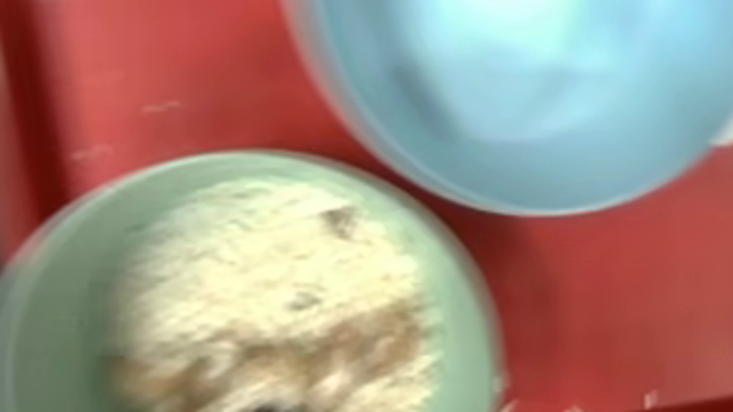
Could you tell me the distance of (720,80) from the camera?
0.589ft

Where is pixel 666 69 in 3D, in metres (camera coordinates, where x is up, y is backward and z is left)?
(0.038, -0.196, -0.083)

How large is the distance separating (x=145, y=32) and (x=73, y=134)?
34 millimetres

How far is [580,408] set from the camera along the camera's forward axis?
24.1cm

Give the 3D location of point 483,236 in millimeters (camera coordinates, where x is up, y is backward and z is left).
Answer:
(-10, -226, -37)

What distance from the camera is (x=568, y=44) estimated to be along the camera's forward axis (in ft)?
0.695

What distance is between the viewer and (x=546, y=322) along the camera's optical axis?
233mm

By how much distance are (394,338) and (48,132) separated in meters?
0.107

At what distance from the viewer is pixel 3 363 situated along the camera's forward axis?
178 mm

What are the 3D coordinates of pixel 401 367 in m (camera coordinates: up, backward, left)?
(-0.047, -0.211, -0.011)

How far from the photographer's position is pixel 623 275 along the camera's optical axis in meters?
0.232

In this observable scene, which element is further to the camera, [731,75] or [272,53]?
[272,53]

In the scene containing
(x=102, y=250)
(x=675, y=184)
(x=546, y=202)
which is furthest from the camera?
(x=675, y=184)

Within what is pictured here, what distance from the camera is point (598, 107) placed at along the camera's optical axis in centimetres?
20.7

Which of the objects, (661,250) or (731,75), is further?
(661,250)

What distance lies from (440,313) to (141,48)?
0.350ft

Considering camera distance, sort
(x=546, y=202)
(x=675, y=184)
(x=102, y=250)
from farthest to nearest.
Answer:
(x=675, y=184)
(x=102, y=250)
(x=546, y=202)

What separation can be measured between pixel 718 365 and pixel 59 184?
216mm

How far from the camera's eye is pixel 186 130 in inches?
8.43

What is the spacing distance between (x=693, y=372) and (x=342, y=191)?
5.51 inches

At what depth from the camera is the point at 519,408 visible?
0.239 meters

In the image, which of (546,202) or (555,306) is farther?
(555,306)

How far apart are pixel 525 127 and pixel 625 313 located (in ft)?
0.243
